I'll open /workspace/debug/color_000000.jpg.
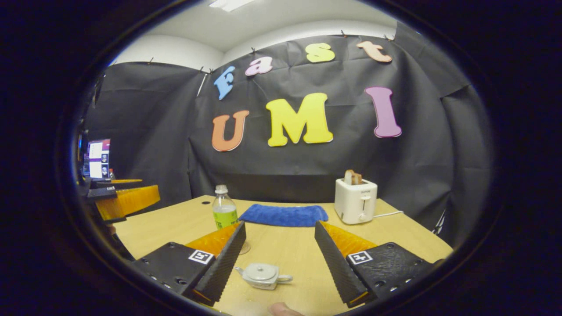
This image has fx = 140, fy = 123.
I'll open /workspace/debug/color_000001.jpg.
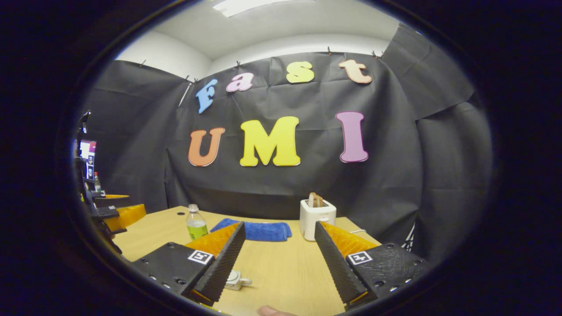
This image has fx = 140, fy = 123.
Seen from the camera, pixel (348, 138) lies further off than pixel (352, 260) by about 580 millimeters.
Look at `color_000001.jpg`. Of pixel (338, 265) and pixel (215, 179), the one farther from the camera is pixel (215, 179).
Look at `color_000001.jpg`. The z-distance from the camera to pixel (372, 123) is 619 millimeters.
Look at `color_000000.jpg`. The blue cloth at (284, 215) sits 603 millimeters from the camera.
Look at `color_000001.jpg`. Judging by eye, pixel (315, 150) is 713 millimeters from the camera.
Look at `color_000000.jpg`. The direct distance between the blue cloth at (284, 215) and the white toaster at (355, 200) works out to 312 millimeters.
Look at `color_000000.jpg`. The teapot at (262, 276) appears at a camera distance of 172 millimeters.
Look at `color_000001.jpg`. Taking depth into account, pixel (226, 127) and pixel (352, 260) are 991 millimeters apart.
